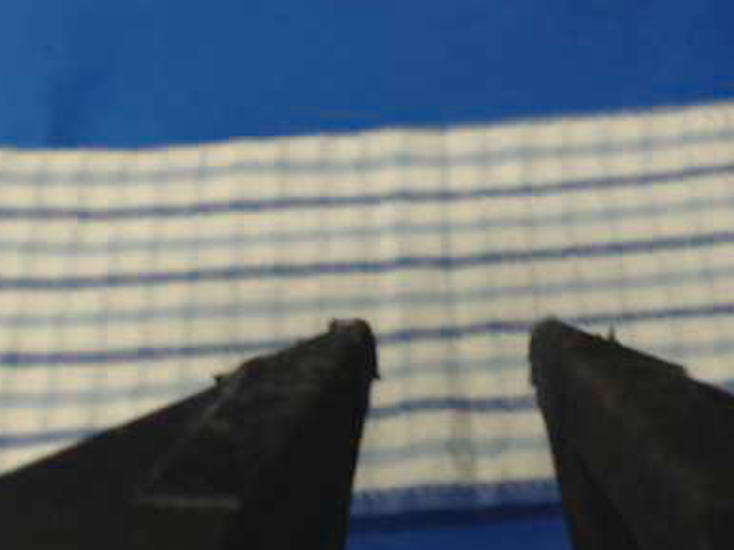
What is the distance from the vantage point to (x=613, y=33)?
1.416 feet

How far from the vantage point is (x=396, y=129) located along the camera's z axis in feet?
1.347

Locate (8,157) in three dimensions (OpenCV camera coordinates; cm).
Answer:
(-11.9, -3.9, 41.6)

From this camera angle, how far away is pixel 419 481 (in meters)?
0.332

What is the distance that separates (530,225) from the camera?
383 millimetres

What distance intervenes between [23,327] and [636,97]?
211mm

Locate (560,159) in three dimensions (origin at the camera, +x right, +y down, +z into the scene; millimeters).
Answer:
(63, -37, 397)

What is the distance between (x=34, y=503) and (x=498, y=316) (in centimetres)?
27.7

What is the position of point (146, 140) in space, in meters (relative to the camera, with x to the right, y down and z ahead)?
(-0.074, -0.045, 0.418)

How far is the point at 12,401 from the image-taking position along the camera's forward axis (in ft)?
1.175

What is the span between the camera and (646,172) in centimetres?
39.1

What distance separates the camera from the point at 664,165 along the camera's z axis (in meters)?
0.392

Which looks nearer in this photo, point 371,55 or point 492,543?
point 492,543

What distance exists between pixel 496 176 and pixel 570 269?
0.143 feet

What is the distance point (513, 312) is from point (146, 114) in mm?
149

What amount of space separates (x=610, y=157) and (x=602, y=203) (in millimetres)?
19

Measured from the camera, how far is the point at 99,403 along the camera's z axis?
0.355m

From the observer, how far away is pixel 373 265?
0.377 m

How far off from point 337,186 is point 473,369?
82 millimetres

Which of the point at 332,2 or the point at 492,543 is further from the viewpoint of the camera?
the point at 332,2
